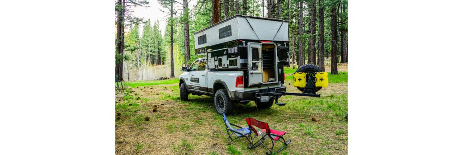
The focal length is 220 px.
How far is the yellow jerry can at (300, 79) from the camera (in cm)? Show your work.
Edge pixels: (299, 72), (299, 87)
Actual size ≈ 27.4 cm
Size in the image = 87 − 72 = 15 px
Distance from the camera = focal length × actual size / size in the image = 220 × 27.4 / 15 = 401.9 cm
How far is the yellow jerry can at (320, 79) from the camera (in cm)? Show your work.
Edge pixels: (321, 71), (321, 87)
Actual size ≈ 26.2 cm
Size in the image = 87 − 71 = 16 px
Distance from the camera = focal length × actual size / size in the image = 220 × 26.2 / 16 = 360.2 cm
